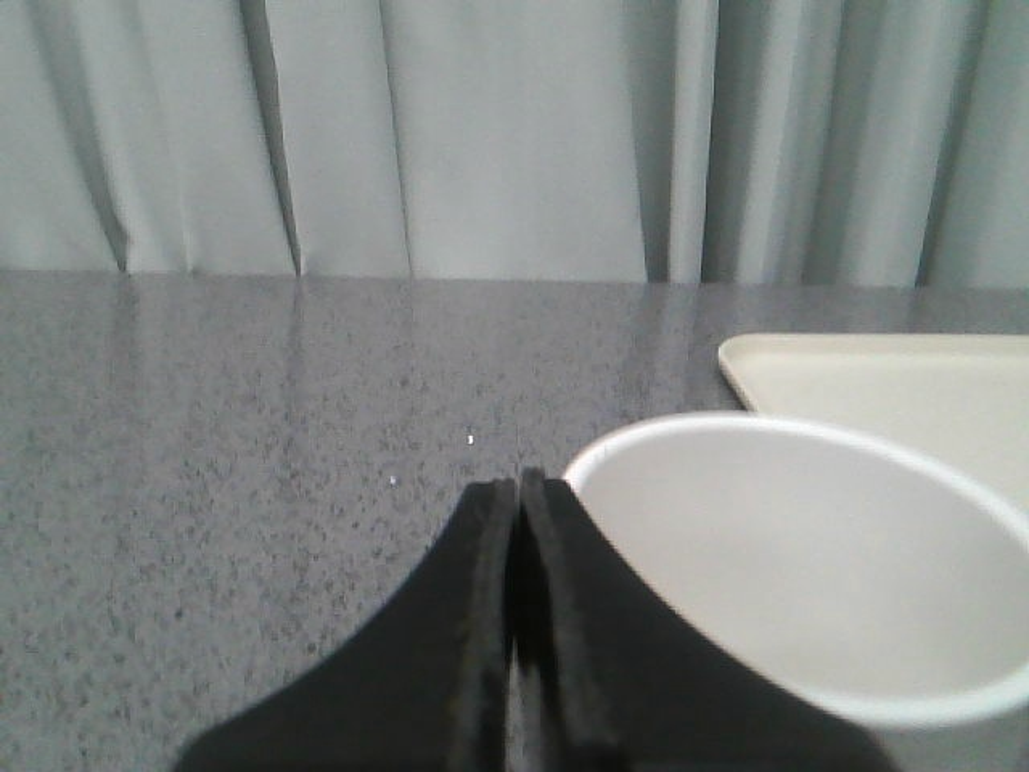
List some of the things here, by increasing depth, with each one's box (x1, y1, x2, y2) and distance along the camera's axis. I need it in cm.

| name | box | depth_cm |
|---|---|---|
| beige tray | [719, 335, 1029, 513] | 41.6 |
| white curtain | [0, 0, 1029, 286] | 61.5 |

